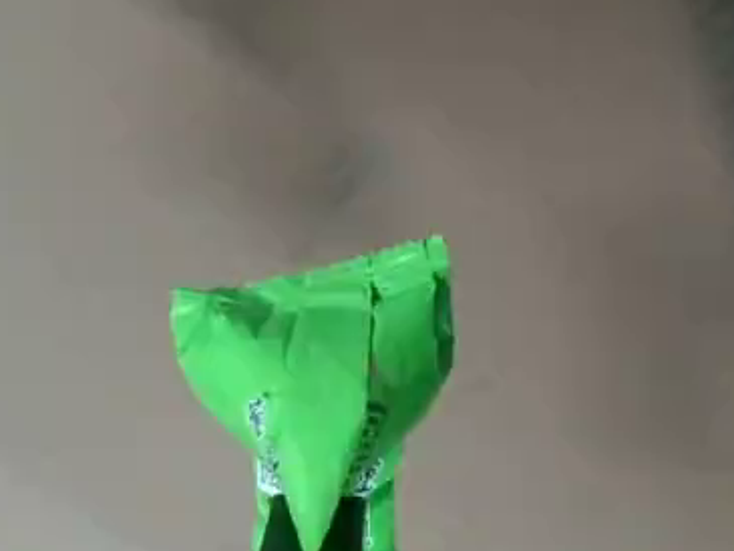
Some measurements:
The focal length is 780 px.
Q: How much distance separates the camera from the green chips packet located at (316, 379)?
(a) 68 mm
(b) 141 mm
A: b
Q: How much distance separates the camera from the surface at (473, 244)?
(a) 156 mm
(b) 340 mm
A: b
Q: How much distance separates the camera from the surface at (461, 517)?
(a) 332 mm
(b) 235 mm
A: a
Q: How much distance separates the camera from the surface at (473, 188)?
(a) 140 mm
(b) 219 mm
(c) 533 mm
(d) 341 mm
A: d
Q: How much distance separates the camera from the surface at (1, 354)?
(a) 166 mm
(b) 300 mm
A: b
